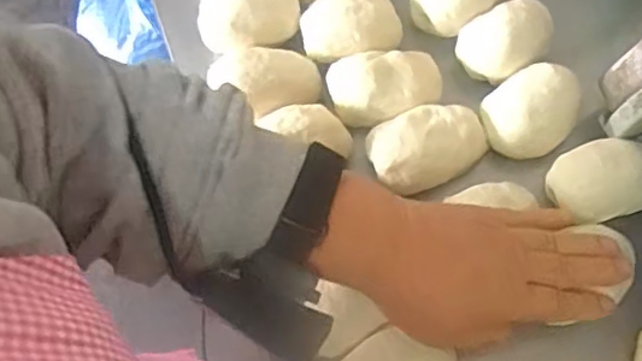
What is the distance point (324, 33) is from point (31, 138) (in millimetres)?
258

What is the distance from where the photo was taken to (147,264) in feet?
1.177

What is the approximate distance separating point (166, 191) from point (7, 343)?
149 mm

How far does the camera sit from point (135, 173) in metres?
0.335

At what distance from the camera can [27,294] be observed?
221 millimetres

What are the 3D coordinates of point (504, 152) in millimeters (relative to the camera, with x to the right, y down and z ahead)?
(130, -20, 492)

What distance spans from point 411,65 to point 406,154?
0.071 metres

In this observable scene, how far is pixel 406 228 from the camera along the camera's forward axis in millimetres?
385

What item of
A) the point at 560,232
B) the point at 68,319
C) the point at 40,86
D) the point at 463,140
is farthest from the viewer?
the point at 463,140

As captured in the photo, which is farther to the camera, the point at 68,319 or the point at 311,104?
the point at 311,104

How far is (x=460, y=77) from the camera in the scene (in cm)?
55.1

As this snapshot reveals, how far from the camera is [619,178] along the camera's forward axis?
1.446ft

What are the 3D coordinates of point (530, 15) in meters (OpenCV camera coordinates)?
(0.154, -0.121, 0.501)

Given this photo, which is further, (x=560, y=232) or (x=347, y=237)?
(x=560, y=232)

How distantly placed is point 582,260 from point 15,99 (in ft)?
1.040

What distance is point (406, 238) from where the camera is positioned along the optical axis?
0.382 m

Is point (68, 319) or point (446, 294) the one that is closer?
point (68, 319)

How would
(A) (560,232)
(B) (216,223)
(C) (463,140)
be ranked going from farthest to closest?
(C) (463,140) > (A) (560,232) > (B) (216,223)

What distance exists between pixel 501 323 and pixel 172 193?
0.195 metres

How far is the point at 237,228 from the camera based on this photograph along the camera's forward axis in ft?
1.168

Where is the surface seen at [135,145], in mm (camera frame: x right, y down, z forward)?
(-85, -17, 338)

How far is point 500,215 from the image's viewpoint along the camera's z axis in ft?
1.419

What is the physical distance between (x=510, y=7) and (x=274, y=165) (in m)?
0.249
